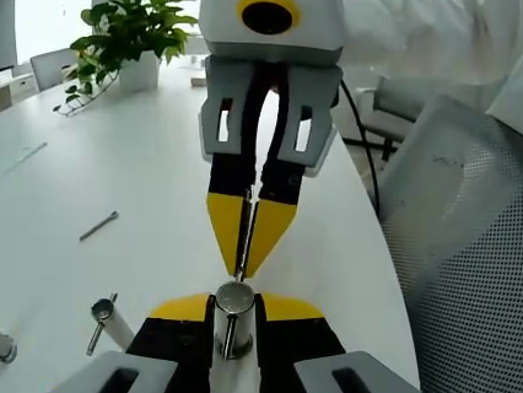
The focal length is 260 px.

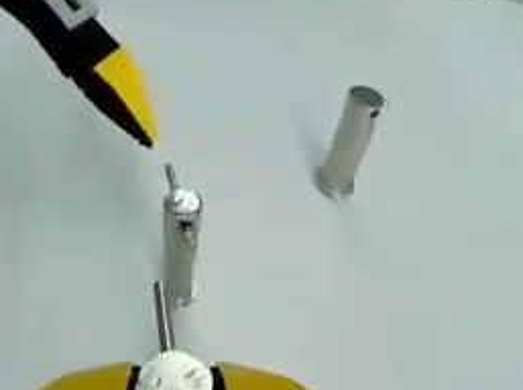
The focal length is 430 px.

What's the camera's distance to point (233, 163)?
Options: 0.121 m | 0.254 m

0.254 m

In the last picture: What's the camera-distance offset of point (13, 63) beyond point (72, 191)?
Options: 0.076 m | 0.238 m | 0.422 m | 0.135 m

0.076 m

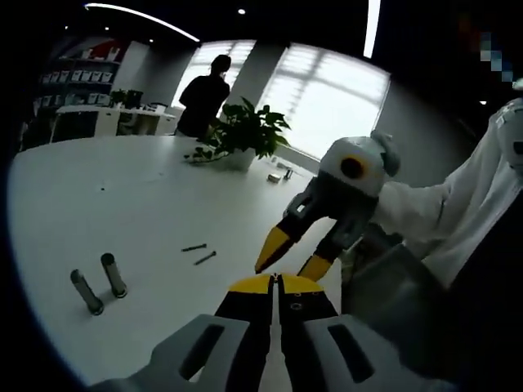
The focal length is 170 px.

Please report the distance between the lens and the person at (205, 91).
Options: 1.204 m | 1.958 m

1.204 m

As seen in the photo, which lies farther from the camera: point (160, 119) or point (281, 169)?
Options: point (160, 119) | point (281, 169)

point (160, 119)

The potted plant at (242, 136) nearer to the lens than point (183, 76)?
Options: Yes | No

Yes

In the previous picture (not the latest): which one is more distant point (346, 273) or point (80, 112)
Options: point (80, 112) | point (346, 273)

point (80, 112)

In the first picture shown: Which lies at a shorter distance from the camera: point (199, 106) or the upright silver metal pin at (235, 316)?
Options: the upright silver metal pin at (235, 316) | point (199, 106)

the upright silver metal pin at (235, 316)

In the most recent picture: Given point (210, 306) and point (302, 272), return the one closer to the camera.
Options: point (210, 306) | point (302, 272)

point (302, 272)

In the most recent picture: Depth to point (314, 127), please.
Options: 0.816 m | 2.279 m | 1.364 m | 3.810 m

2.279 m

